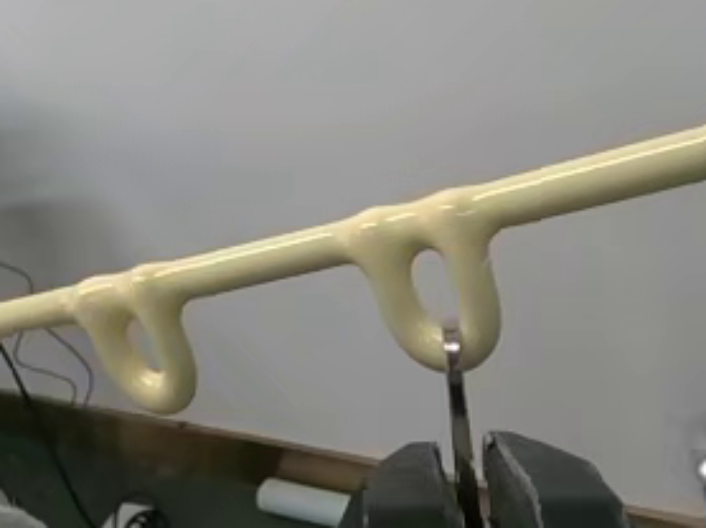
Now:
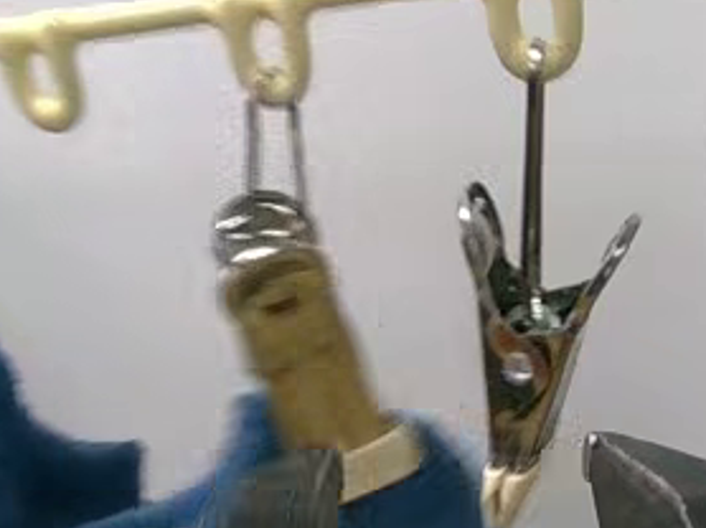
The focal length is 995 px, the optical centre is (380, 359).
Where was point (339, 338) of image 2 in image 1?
moved
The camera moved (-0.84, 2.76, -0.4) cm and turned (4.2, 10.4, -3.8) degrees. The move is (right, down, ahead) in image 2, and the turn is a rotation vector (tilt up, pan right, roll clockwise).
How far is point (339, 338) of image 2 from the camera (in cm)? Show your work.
Same point in image 1: it moved, so can't triangulate
Depth by eye ≈ 17.9 cm
